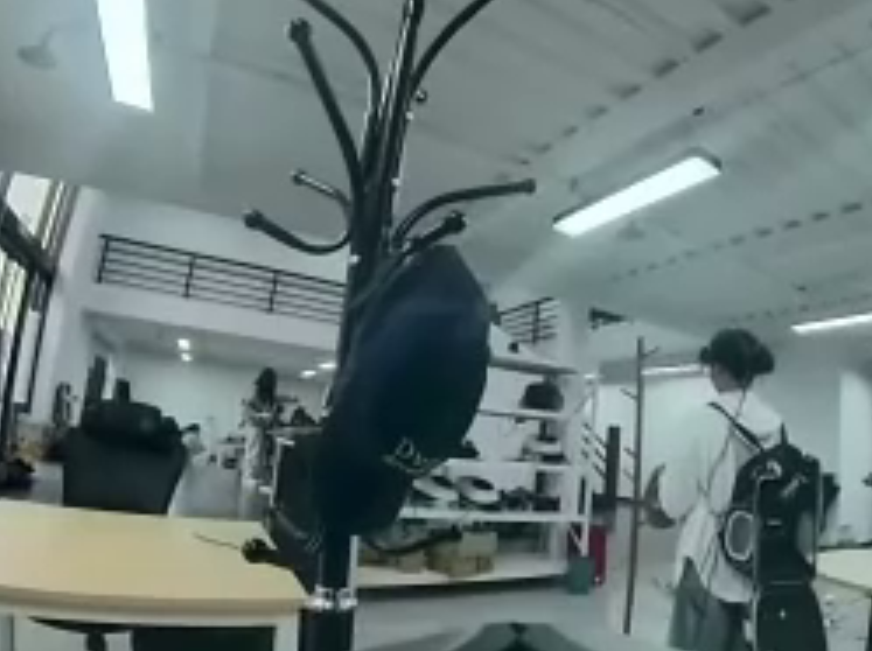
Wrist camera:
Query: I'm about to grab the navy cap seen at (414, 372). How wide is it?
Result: around 11.9 cm
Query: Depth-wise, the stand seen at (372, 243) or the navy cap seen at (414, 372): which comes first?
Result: the navy cap
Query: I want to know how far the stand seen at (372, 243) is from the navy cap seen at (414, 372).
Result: around 20.5 cm
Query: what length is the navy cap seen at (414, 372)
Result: around 28.6 cm
